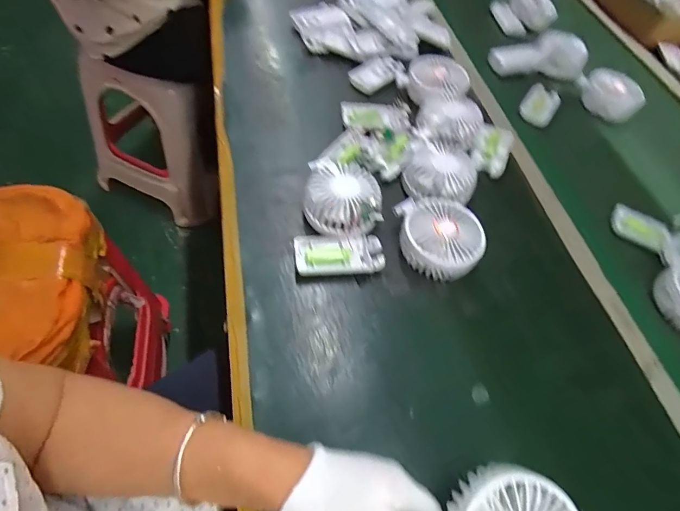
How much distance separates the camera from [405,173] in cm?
50.9

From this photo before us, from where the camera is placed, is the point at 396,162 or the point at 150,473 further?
the point at 396,162

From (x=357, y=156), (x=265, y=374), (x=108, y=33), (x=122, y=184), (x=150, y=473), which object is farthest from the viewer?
(x=122, y=184)

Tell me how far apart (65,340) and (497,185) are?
0.601 meters

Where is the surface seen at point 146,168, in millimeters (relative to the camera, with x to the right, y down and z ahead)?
(-559, -250, 1163)

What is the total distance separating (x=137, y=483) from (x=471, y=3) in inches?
57.11

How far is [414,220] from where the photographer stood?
1.457 feet

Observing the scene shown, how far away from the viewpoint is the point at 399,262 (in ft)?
1.481

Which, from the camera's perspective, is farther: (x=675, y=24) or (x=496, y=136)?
(x=675, y=24)

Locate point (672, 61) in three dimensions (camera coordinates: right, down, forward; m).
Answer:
(0.679, -0.397, 0.823)

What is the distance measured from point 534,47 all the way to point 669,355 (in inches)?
21.56

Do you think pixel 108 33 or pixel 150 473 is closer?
pixel 150 473

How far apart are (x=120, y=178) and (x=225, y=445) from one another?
3.764 feet

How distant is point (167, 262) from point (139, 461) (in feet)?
3.473

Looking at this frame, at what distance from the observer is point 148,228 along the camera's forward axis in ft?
4.287

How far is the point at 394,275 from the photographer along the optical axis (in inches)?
17.60

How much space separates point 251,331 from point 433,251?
0.660 feet

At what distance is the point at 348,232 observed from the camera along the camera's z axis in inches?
17.70

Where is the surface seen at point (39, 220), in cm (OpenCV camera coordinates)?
(-42.9, -4.9, 57.5)

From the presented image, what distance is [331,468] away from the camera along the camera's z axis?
10.46 inches

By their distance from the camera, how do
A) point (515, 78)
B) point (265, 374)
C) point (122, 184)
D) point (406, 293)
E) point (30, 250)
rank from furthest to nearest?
point (122, 184) → point (515, 78) → point (30, 250) → point (406, 293) → point (265, 374)

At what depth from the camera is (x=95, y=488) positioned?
0.318 m

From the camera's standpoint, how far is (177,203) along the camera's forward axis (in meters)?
1.218
